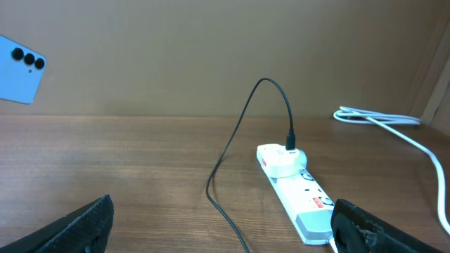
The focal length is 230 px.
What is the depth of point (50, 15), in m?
0.539
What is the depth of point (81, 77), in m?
0.606
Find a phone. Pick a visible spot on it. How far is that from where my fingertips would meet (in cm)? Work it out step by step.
Where the fingertips would meet: pixel (222, 209), depth ≈ 9.5 cm
Phone: pixel (22, 62), depth ≈ 27.0 cm
Ahead = object depth − fingertip depth = 27.0 − 9.5 = 17.5 cm
Right of the fingertips ≈ -23.8 cm
Down from the fingertips ≈ -11.0 cm
Total distance = √(ahead² + right² + down²) = √(17.5² + (-23.8)² + (-11.0)²) = 31.5 cm
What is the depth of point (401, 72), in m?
0.598
